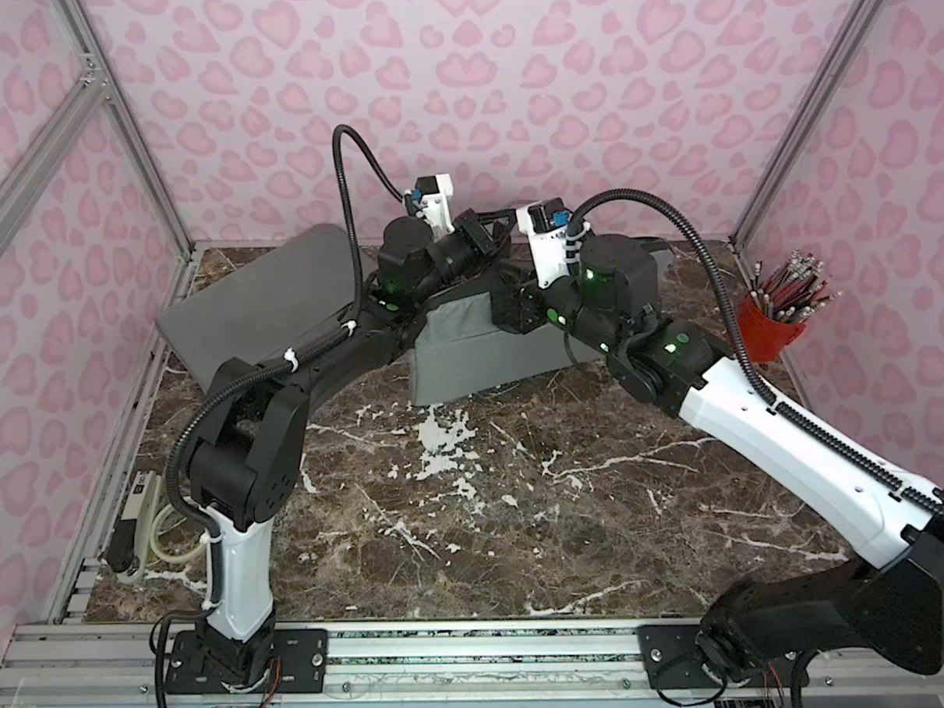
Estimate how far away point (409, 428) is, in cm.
96.6
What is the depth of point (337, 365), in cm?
59.5
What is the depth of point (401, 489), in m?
0.91
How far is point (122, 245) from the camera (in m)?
1.05
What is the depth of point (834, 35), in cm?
93.4
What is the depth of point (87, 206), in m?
0.96
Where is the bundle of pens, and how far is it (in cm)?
(798, 271), 93.4 cm
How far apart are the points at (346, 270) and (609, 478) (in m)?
0.54
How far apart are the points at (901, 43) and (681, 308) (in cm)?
52.2
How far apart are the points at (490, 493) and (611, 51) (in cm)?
74.0
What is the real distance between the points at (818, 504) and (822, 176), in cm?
77.8
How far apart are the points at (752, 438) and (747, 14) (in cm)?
74.0
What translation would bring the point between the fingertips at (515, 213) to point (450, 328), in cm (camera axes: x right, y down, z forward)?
-9.3, 16.1, -4.4
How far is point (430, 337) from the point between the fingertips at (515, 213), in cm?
21.4
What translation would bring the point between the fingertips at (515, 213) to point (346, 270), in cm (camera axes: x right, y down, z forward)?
-22.0, 8.5, -12.8
